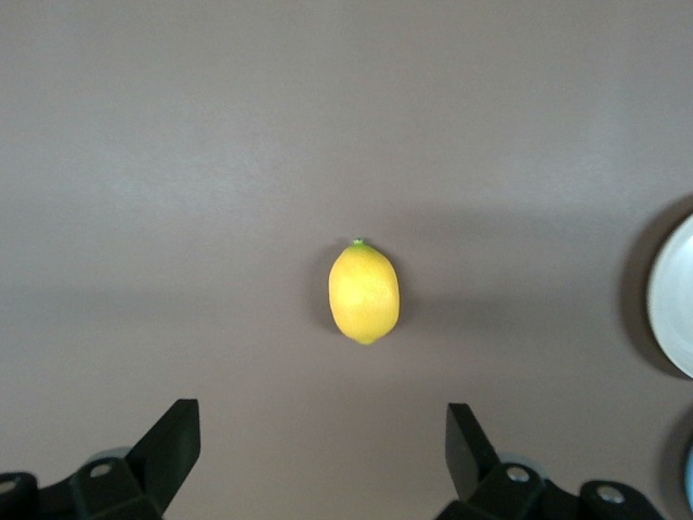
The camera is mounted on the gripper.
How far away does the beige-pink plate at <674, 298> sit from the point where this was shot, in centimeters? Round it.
41
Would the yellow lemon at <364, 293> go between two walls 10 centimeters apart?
yes
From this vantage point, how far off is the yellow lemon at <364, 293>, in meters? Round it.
0.35
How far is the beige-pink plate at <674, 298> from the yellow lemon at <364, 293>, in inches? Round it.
12
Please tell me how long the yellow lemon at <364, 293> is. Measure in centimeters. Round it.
9
